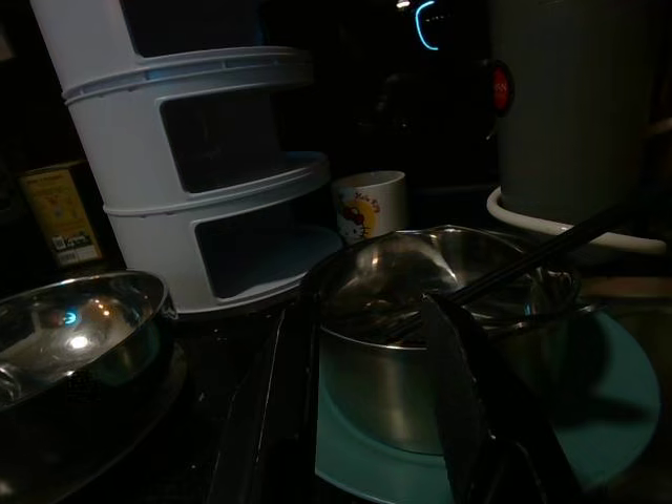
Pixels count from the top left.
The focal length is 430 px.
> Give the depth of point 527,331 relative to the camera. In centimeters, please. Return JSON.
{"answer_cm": 18.0}
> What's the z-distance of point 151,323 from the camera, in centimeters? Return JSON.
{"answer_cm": 23.5}
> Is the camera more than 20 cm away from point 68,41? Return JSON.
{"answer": true}
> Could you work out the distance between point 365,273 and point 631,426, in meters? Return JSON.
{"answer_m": 0.166}
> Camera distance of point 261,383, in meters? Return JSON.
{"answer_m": 0.073}
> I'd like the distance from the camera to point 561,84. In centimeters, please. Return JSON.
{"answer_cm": 32.6}
